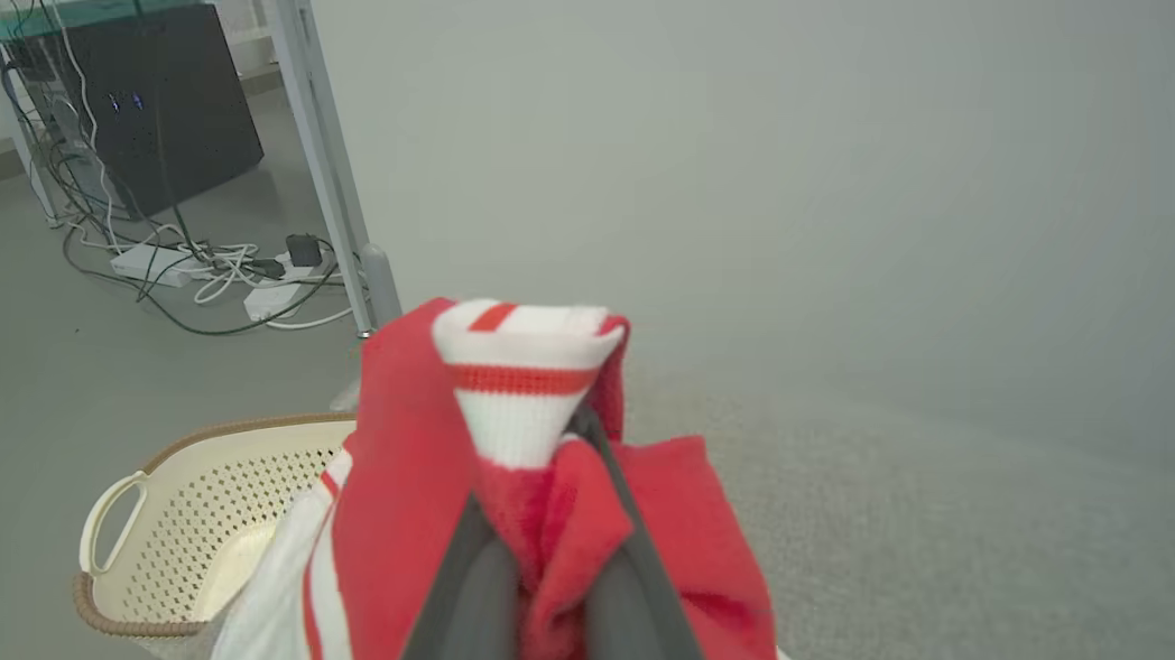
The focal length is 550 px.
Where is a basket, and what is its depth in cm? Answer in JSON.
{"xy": [183, 505], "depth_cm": 59.2}
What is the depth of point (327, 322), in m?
1.015
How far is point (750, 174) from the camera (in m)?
0.481
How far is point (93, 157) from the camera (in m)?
1.271
